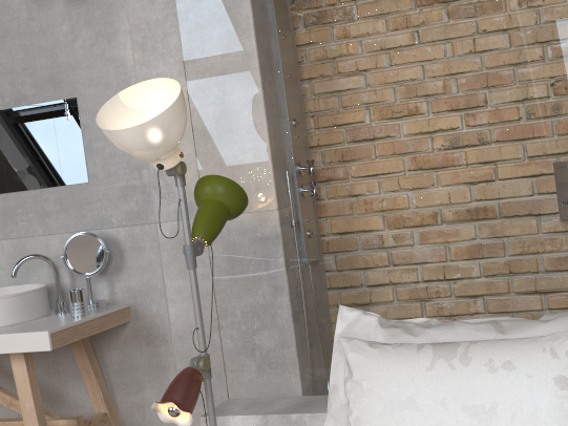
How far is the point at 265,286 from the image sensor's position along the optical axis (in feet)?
10.5

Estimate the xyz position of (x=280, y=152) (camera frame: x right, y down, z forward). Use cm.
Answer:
(-1, -20, 312)

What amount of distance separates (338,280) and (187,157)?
1.17 meters

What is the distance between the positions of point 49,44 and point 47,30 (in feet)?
0.20

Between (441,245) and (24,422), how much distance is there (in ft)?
6.28

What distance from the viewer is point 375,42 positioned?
2.95m

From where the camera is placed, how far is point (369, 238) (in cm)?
302

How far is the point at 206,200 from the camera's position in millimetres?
2990

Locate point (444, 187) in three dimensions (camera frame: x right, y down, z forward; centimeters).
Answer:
(51, -8, 291)

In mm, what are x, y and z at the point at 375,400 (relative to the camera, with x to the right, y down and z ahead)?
(241, 492, 2445)

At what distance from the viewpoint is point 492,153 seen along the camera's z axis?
2834mm

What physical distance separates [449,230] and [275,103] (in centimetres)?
72

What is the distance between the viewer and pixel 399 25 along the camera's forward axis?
2.91m

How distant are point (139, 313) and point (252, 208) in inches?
47.0

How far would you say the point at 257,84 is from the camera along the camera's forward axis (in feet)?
10.3

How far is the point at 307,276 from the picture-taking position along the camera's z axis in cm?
312

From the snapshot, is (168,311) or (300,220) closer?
(300,220)

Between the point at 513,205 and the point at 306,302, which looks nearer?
the point at 513,205

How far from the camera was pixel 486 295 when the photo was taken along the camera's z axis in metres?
2.89

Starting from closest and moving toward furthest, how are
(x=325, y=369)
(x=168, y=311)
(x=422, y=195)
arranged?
(x=422, y=195)
(x=325, y=369)
(x=168, y=311)

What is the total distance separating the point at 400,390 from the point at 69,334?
177 cm

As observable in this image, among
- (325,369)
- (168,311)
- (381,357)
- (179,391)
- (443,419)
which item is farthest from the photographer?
(168,311)

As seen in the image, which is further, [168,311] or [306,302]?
[168,311]
